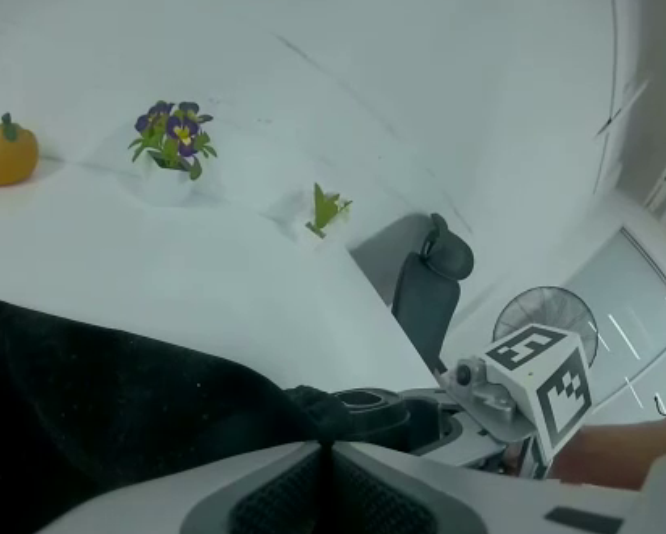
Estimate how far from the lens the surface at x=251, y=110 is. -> Around 0.399 m
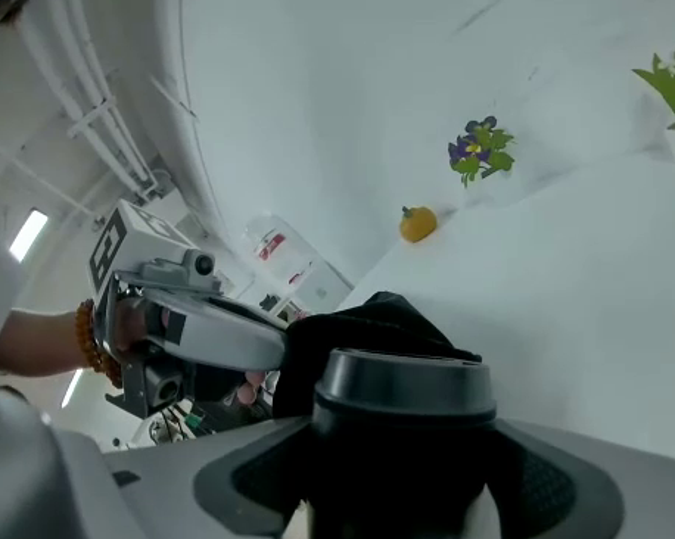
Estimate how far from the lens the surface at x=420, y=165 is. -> Around 0.518 m
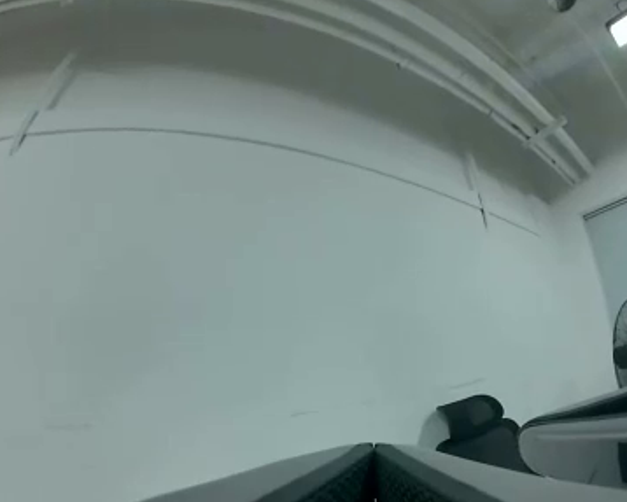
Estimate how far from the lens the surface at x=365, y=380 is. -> Around 0.883 m
